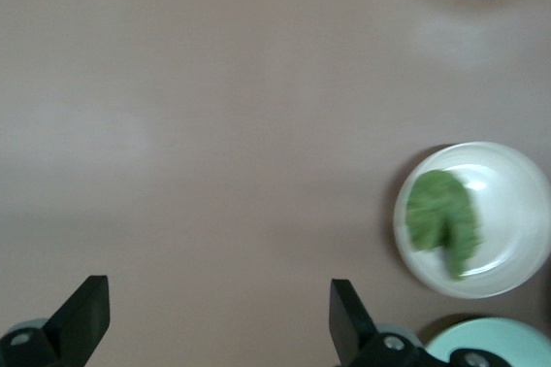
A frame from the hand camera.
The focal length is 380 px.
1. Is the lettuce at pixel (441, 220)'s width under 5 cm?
No.
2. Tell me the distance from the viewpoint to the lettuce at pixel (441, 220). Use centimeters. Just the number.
47.5
